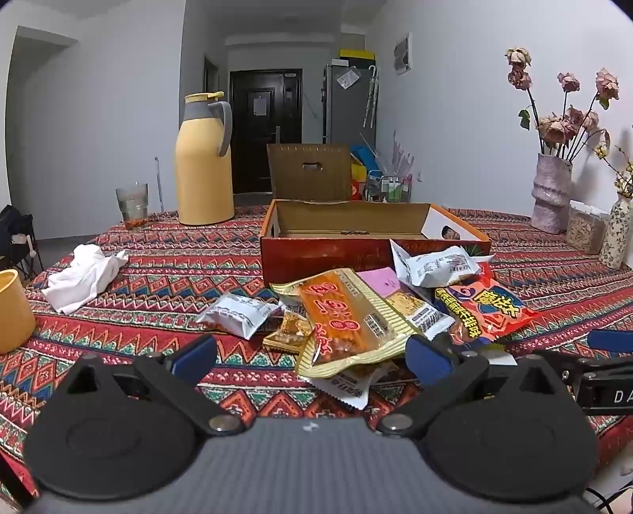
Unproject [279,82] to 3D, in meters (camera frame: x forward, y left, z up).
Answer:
(4.105, 0.530, 2.923)

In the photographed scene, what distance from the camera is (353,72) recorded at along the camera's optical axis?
2.653m

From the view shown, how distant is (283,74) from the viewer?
405.2 cm

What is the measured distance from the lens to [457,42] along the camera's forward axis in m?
1.172

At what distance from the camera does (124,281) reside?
383mm

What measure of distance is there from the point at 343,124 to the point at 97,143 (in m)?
2.620

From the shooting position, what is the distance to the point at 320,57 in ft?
12.766

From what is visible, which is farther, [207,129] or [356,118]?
[356,118]

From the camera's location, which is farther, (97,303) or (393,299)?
(97,303)

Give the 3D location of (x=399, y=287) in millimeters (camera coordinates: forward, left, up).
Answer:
(301, -92, -24)

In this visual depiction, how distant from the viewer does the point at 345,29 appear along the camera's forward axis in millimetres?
2886

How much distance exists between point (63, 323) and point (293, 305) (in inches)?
11.86

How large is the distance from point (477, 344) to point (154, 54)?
3175 millimetres

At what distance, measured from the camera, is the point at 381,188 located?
2115mm

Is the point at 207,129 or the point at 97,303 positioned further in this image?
the point at 207,129

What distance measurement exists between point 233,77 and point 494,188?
4.440 m

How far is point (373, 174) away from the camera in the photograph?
257.2 centimetres

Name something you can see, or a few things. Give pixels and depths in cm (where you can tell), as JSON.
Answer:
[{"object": "yellow thermos", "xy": [204, 162], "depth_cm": 58.9}, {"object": "open red cardboard box", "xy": [317, 253], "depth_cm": 35.9}, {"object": "glass", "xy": [133, 206]}, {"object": "gold-and-orange packet", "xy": [348, 316], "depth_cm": 24.8}, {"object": "red chip bag", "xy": [487, 312], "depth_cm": 23.1}, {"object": "yellow cup", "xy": [12, 312]}]
